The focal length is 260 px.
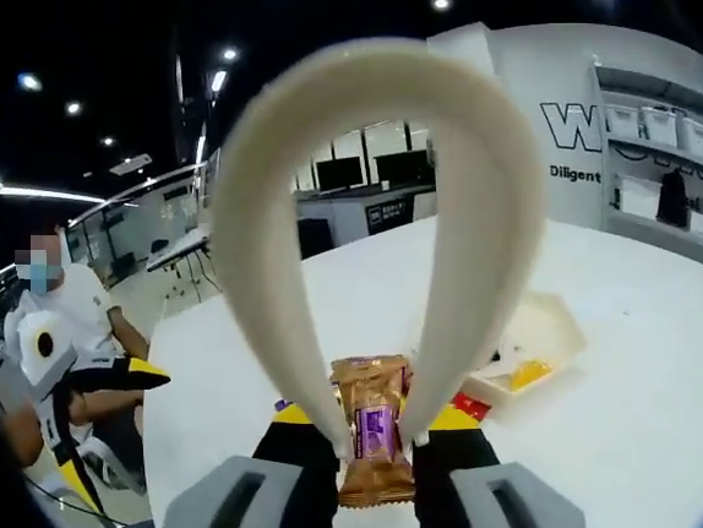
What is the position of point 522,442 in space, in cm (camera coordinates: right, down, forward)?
(14.1, 14.8, 14.1)

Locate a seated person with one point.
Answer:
(86,301)

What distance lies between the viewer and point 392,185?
8.858 feet

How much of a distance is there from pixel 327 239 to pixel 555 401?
106.05 inches

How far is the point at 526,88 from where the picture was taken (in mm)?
1724

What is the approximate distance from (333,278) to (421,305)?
214mm

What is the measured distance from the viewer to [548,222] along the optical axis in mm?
722

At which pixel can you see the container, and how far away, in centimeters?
(541, 339), 23.8 centimeters

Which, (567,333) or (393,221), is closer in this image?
(567,333)

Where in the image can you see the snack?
(371, 437)

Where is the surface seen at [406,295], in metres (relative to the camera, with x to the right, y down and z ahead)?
(0.090, 0.052, 0.416)

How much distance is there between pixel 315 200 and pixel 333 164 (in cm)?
58.4

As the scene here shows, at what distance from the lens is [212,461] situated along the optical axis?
0.549 feet

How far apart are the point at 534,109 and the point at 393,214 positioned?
1.899 meters

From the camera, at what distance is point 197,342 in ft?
1.246

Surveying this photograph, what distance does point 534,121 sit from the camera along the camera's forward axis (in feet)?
5.921

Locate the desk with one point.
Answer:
(627, 382)

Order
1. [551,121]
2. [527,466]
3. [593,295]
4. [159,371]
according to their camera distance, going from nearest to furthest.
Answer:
1. [527,466]
2. [159,371]
3. [593,295]
4. [551,121]

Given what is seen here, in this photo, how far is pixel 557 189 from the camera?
1856mm

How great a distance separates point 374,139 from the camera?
3.817m

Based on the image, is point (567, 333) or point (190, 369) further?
point (190, 369)
